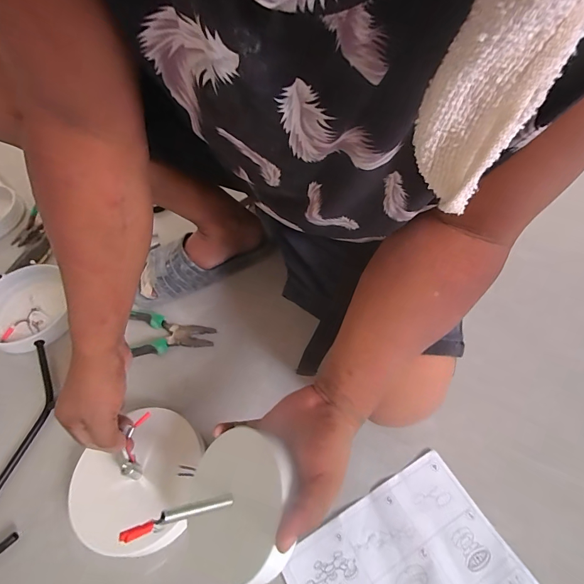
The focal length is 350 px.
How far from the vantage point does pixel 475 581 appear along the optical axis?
329 millimetres

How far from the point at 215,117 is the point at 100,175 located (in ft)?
0.39

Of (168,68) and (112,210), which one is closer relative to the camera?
(168,68)

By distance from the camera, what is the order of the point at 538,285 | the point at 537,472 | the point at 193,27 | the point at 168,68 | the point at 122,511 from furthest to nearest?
1. the point at 538,285
2. the point at 537,472
3. the point at 122,511
4. the point at 168,68
5. the point at 193,27

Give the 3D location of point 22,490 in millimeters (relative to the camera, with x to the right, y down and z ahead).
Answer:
(-324, 238, 420)

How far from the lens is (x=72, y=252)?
30.4 centimetres

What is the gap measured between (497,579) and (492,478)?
0.314 feet

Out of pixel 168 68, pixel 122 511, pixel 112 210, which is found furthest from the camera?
pixel 122 511

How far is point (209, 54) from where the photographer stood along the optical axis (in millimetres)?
187

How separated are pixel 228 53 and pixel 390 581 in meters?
0.45

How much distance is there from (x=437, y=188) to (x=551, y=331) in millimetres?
493

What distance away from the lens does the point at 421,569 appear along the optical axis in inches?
13.28

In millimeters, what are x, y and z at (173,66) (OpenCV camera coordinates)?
(-81, -154, 240)

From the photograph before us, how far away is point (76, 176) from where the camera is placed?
11.04 inches

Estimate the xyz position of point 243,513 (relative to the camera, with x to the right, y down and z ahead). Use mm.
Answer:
(-39, 179, 282)

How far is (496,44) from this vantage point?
118mm

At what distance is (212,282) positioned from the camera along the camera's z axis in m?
0.58

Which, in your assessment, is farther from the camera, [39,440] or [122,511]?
[39,440]

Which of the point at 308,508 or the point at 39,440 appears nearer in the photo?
the point at 308,508

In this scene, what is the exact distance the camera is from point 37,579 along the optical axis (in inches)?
14.29

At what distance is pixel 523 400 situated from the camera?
18.63 inches

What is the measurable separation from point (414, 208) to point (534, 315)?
0.41 metres

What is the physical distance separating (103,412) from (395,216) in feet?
1.06
